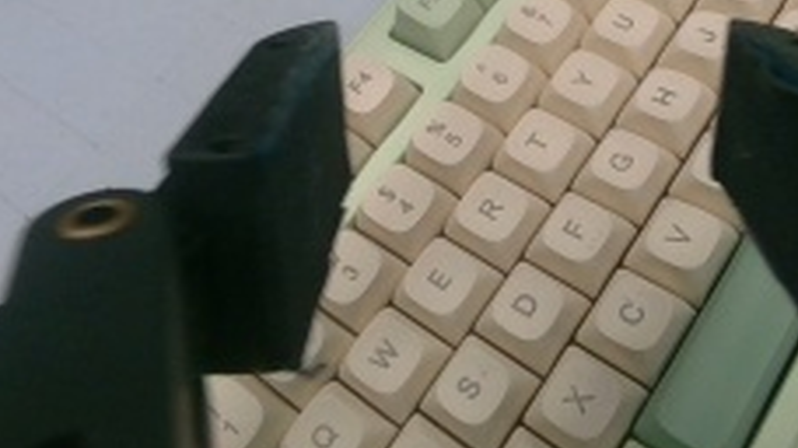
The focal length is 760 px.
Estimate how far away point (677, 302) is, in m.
0.147
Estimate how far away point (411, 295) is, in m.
0.158
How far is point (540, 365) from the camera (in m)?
0.148
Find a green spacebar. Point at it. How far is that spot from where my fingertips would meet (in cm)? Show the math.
Where the fingertips would meet: pixel (527, 97), depth: about 10.8 cm
Green spacebar: pixel (701, 414), depth: about 13.6 cm
Ahead = object depth - fingertip depth = 13.6 - 10.8 = 2.8 cm
Right of the fingertips: about 3.3 cm
Down from the fingertips: about 5.6 cm
Total distance = sqrt(ahead^2 + right^2 + down^2) = sqrt(2.8^2 + 3.3^2 + 5.6^2) = 7.1 cm
